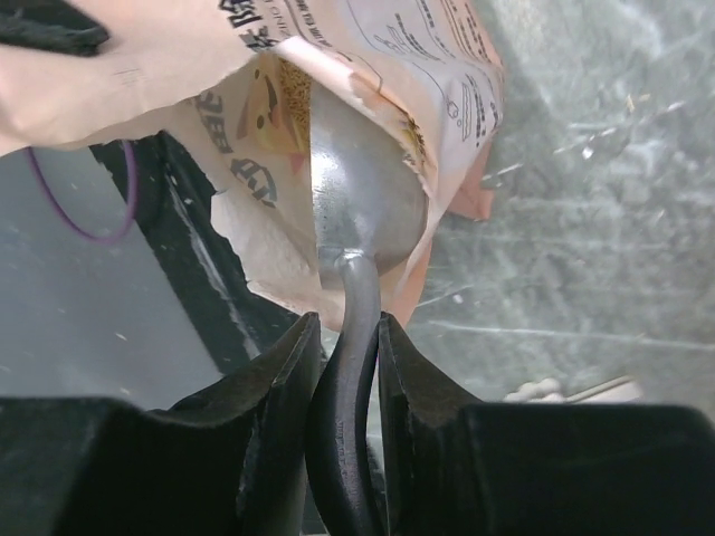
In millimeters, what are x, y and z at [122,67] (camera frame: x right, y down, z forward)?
(-59, -48, 105)

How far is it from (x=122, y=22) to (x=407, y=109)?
0.08 m

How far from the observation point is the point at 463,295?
1.173ft

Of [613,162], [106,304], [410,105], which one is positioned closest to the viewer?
[410,105]

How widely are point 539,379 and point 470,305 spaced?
8.6 centimetres

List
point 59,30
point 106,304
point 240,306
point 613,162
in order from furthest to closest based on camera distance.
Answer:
point 106,304 > point 240,306 > point 613,162 > point 59,30

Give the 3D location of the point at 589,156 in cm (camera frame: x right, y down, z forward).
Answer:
(15.5, -7.5, 30.2)

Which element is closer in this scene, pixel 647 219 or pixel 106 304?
pixel 647 219

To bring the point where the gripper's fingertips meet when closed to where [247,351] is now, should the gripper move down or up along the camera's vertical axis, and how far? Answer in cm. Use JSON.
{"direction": "down", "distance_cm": 6.4}

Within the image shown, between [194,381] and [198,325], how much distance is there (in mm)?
69

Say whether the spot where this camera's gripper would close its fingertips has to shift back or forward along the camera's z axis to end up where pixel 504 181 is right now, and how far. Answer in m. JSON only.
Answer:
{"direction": "forward", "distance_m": 0.172}

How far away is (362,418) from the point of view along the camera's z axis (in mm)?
111

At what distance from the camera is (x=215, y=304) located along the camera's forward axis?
416mm

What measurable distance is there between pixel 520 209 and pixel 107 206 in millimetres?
368

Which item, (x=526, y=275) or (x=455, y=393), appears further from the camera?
(x=526, y=275)

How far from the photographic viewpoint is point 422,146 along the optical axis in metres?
0.14

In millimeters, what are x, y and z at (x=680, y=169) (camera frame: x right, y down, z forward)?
(211, -65, 291)

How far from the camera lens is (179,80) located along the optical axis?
0.362 feet

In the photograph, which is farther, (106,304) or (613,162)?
(106,304)

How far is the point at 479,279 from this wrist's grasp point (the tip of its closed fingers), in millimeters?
222

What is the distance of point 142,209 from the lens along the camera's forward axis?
40.1cm

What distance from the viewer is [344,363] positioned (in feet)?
0.39

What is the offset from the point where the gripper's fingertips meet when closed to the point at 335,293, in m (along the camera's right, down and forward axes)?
(-0.005, -0.009, 0.002)

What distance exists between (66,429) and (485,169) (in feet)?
1.05

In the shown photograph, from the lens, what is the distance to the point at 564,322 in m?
0.34

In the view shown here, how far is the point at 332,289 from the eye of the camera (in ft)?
0.50
